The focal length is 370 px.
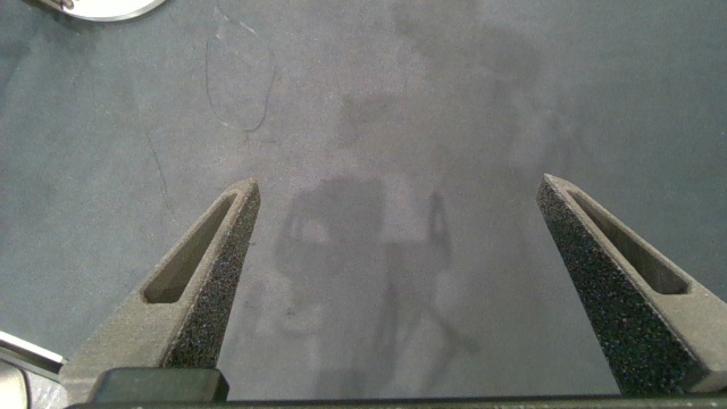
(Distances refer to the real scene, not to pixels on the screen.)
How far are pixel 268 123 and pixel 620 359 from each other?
243 millimetres

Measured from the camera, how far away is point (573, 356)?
28.7 cm

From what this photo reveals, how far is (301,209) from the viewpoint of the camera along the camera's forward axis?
27.2 centimetres

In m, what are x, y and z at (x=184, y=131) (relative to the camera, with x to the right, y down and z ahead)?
(-0.132, -0.053, 0.264)

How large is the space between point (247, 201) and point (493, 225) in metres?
0.213

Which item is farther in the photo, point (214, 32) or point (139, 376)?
point (214, 32)

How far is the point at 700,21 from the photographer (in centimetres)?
27.4

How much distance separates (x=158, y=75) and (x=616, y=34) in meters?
0.336

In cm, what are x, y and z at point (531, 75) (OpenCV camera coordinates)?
(12.0, -9.6, 27.1)

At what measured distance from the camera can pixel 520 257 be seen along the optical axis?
0.920 ft

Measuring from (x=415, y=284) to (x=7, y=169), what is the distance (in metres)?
0.305

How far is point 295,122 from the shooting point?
0.267 m

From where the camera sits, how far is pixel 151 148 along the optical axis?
0.264 m

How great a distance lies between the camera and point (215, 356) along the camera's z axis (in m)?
0.091

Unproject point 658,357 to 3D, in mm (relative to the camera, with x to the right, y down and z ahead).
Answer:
(58, 30, 73)

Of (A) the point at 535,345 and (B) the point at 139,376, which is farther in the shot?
(A) the point at 535,345

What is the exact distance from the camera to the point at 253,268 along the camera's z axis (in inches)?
10.77

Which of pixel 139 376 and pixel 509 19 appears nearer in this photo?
pixel 139 376

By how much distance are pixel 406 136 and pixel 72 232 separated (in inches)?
9.98

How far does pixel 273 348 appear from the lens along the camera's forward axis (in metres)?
0.278

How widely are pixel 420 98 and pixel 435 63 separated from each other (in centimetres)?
2.8
